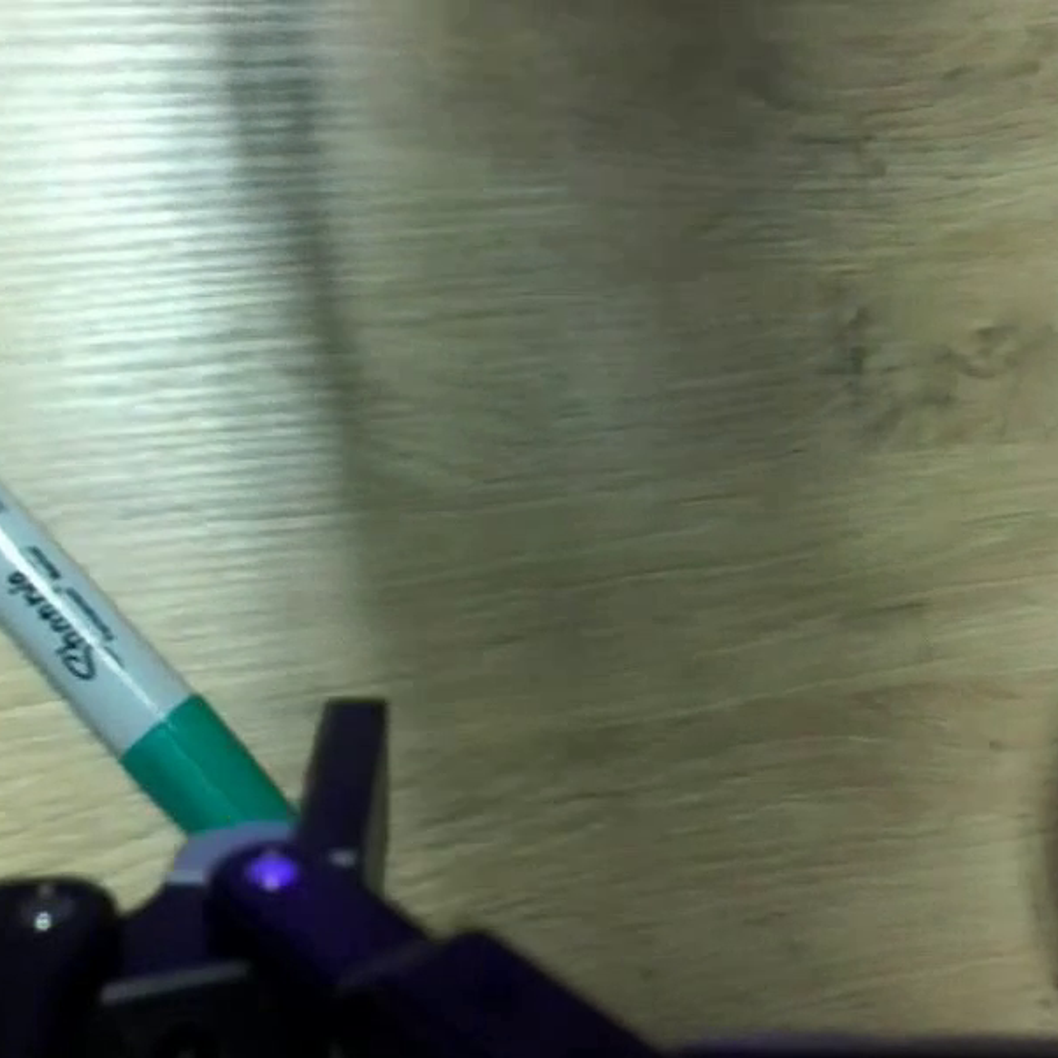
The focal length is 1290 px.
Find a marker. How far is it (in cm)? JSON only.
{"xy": [169, 740], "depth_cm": 29.4}
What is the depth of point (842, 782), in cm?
32.4
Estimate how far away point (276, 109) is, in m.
0.311
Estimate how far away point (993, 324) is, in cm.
33.6
